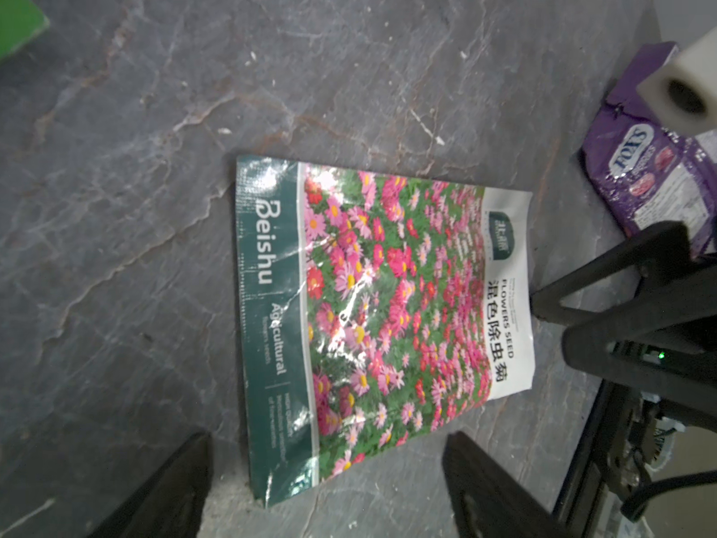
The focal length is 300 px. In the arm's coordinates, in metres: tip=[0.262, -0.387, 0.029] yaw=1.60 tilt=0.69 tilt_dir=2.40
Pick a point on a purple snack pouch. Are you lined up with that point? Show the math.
Purple snack pouch: pixel (654, 182)
Spot straight below the gripper: (303, 420)
Offset right in the picture ≈ 0.281 m
Offset up in the picture ≈ 0.113 m
Picture right, in the arm's axes = (cos(yaw), sin(yaw)) = (cos(1.60), sin(1.60)) = (-0.029, 1.000)
Picture up, in the arm's axes = (-sin(yaw), cos(yaw)) = (-1.000, -0.029)
Move = offset right × picture right + offset up × picture up = 0.281 × (-0.029, 1.000) + 0.113 × (-1.000, -0.029) = (-0.121, 0.278) m
Goal = tip + move = (0.262, -0.387) + (-0.121, 0.278) = (0.141, -0.109) m
Length of the move = √((-0.121)² + 0.278²) = 0.303 m
Lined up (within 0.02 m)? 0.303 ≥ 0.02, so no
